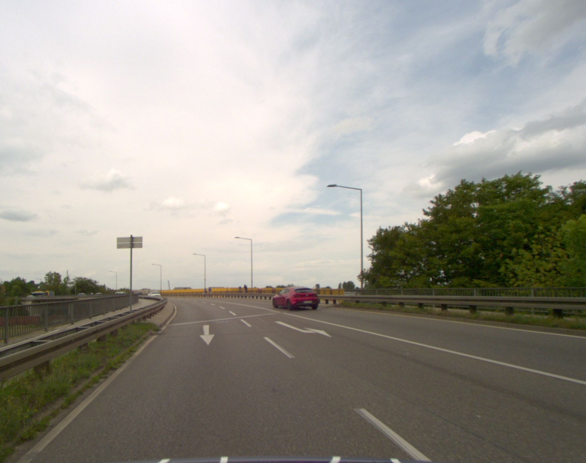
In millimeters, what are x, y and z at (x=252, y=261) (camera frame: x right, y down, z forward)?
(-6149, 4468, 48635)

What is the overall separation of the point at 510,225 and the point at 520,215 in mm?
2491

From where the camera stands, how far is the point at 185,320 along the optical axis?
16508 mm

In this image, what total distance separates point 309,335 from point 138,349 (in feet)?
15.6

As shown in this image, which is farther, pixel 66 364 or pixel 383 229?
pixel 383 229

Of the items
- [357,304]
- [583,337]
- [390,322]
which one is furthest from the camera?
[357,304]

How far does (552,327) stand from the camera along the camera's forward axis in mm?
9455

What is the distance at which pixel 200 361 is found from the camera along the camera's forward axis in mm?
6914

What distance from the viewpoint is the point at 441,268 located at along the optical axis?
2484 centimetres

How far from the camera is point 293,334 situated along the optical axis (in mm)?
9120

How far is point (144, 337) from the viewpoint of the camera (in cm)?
985

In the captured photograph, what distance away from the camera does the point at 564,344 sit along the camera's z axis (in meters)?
7.68

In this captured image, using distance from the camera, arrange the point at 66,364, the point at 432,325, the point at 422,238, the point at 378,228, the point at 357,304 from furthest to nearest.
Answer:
the point at 378,228
the point at 422,238
the point at 357,304
the point at 432,325
the point at 66,364

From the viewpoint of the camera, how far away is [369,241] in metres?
27.6

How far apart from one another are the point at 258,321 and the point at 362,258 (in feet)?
49.9

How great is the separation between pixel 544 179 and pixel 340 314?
20.2 meters

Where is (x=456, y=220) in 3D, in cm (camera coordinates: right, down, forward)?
(977, -37, 2370)

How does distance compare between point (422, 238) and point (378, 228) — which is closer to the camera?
point (422, 238)

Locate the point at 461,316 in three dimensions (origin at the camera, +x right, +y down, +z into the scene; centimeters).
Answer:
(548, 295, 1218)

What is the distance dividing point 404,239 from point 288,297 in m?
9.35

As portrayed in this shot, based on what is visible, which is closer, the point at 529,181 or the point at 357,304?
the point at 357,304

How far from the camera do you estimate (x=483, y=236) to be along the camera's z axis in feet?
74.2

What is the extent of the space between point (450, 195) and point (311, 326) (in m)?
22.3
